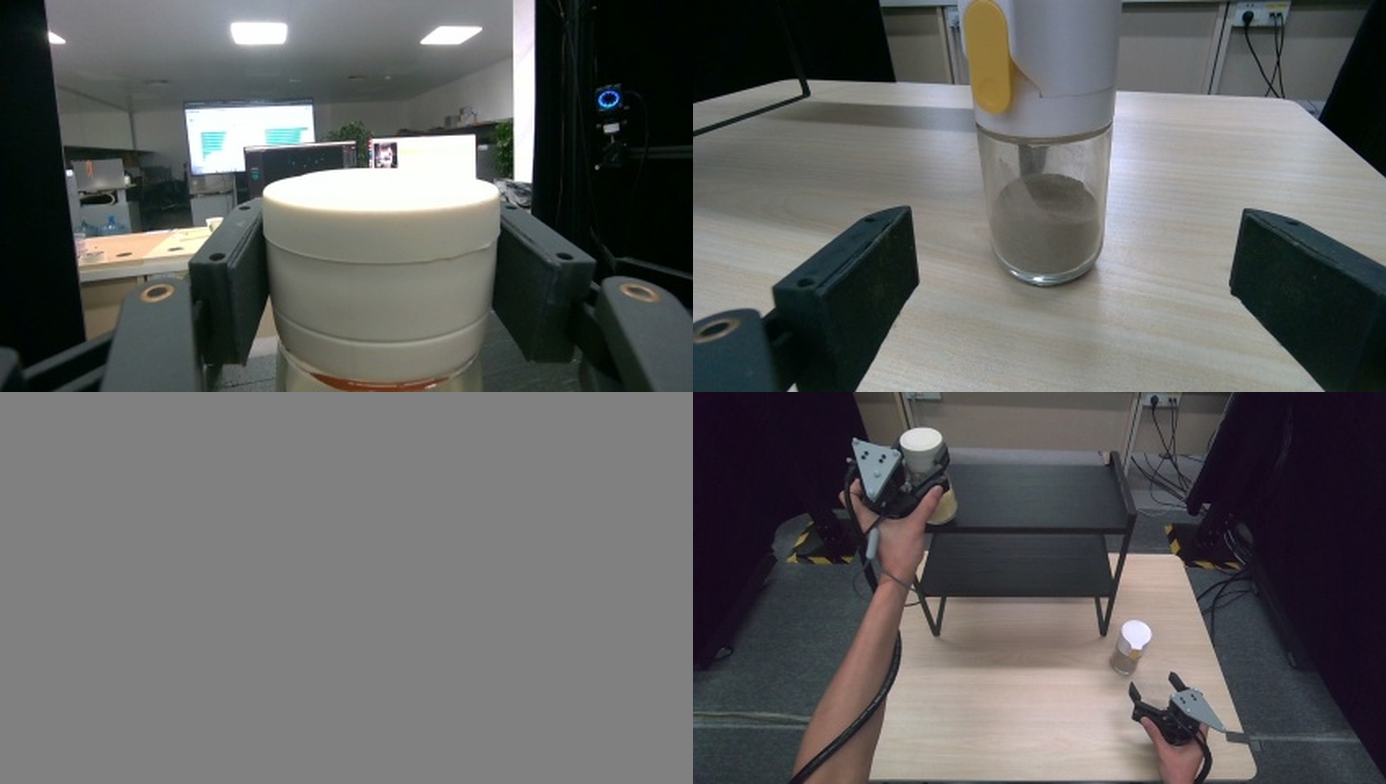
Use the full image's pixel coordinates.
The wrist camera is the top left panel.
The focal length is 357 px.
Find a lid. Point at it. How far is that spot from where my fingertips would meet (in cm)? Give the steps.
Where the fingertips would meet: pixel (376, 219), depth ≈ 11.4 cm
Lid: pixel (381, 253), depth ≈ 6.7 cm
Ahead = object depth − fingertip depth = 6.7 − 11.4 = -4.7 cm
Right of the fingertips ≈ -0.3 cm
Down from the fingertips ≈ 0.3 cm
Distance = √(ahead² + right² + down²) = √((-4.7)² + (-0.3)² + 0.3²) = 4.7 cm
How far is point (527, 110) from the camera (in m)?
2.03
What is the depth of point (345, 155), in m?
1.67
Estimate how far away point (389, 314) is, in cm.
6.9
